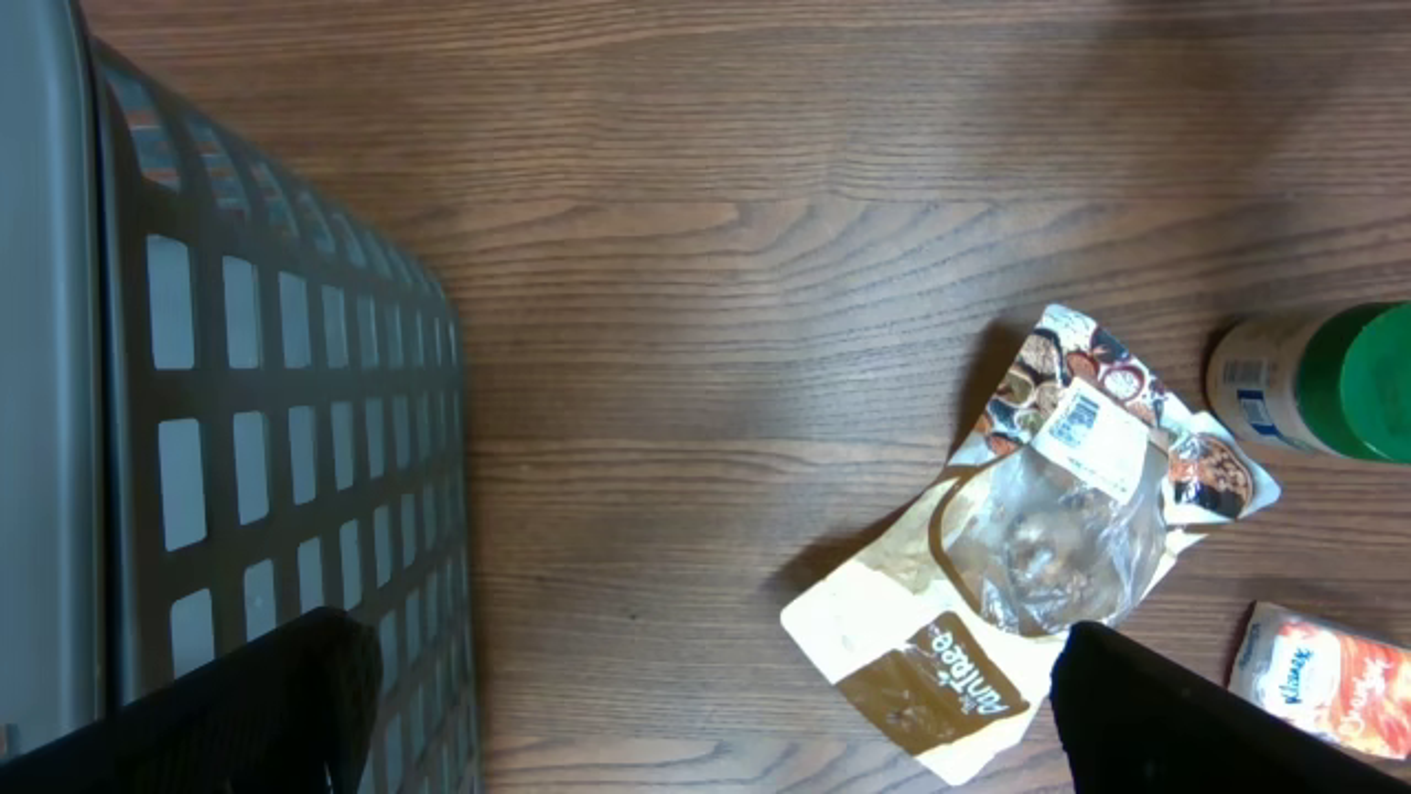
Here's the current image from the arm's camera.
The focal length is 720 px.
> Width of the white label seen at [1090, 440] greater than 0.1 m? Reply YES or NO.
NO
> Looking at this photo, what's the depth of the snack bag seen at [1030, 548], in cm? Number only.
33.6
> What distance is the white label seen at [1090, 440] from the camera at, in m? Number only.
0.319
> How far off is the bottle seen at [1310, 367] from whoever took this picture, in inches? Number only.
11.5
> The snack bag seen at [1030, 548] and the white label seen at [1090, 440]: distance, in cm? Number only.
5.8
